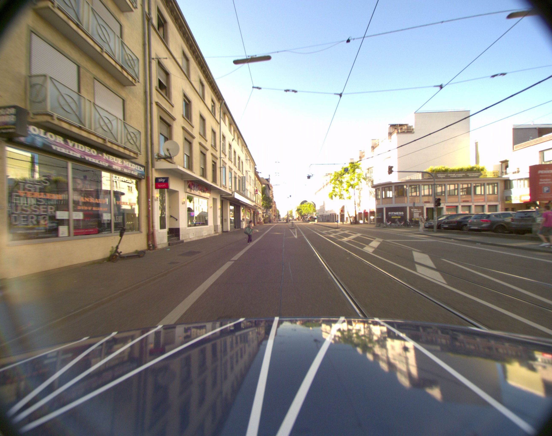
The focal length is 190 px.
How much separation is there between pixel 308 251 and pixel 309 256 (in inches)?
49.3

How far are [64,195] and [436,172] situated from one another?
37307 mm

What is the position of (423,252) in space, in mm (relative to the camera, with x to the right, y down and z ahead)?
(7197, 1579, 9512)

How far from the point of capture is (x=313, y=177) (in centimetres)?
1781

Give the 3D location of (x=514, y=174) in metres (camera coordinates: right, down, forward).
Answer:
(33.39, -6.42, 27.26)

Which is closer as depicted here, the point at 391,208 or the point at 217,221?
the point at 217,221

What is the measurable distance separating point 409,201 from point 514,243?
55.6ft

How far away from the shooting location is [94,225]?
22.1 feet

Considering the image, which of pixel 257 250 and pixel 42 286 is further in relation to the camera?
pixel 257 250

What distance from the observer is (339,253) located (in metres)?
9.51

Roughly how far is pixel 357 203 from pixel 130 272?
52761mm

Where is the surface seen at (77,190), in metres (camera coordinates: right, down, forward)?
(-6.41, -0.97, 6.23)

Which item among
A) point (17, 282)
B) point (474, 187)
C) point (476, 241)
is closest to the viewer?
point (17, 282)

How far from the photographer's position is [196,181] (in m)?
11.6

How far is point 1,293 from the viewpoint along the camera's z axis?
4.15 m

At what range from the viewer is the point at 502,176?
27150 mm

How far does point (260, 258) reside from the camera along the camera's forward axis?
8.30 m

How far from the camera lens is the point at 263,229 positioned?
30.0m

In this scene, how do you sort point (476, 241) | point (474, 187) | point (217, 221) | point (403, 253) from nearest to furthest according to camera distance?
1. point (403, 253)
2. point (476, 241)
3. point (217, 221)
4. point (474, 187)

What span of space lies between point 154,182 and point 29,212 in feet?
14.4

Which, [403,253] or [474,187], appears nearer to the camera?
[403,253]

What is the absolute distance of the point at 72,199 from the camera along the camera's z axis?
240 inches

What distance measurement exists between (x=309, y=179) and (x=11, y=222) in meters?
17.7
